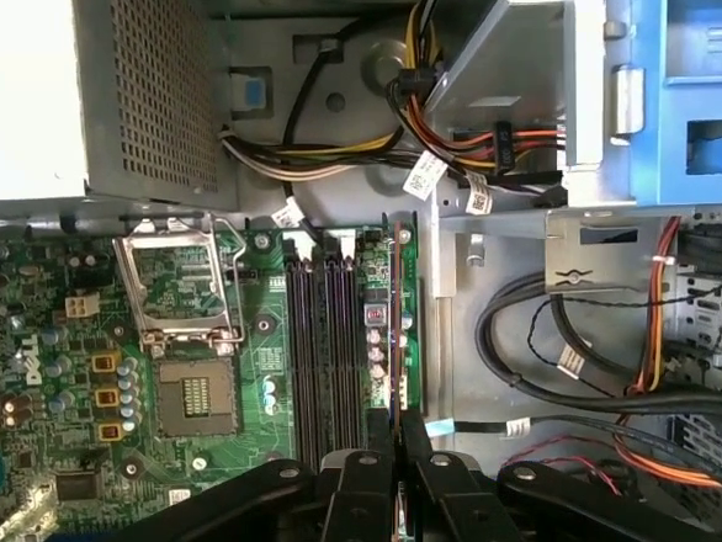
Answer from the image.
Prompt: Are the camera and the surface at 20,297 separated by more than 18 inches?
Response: nope

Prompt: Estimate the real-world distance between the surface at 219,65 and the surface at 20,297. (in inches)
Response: 6 inches

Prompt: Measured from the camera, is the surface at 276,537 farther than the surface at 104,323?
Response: nope

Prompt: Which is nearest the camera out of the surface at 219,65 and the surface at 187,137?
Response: the surface at 187,137

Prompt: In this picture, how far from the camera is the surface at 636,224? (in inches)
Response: 8 inches

